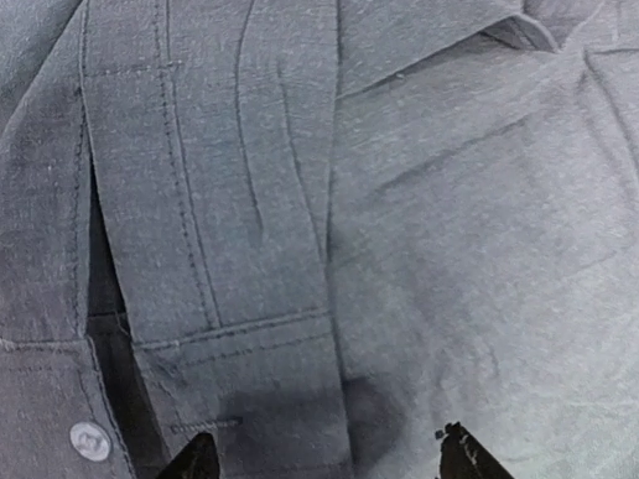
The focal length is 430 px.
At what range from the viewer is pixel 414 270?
0.372 ft

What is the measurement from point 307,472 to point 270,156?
0.09 meters

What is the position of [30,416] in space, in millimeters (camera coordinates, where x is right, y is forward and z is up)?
(-82, 94, -51)

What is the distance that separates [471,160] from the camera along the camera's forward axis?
0.12m

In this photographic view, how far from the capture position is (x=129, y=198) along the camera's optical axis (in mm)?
102

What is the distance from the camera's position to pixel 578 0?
11.3 cm

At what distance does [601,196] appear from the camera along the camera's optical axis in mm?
122

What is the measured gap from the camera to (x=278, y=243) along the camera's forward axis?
0.11 meters

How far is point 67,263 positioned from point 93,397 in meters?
0.04

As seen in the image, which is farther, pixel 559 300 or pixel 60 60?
pixel 559 300

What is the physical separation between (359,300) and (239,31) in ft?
0.26

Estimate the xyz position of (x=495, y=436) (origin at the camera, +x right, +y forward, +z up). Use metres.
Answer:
(0.054, 0.114, -0.061)

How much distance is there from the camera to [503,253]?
0.12 meters

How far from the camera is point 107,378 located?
0.329ft

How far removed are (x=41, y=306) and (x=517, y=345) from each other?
0.14 meters

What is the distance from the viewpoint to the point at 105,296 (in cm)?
10.1

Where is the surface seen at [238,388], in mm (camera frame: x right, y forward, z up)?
(-22, 107, -40)

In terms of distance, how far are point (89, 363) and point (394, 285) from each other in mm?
85

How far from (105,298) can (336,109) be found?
80 mm
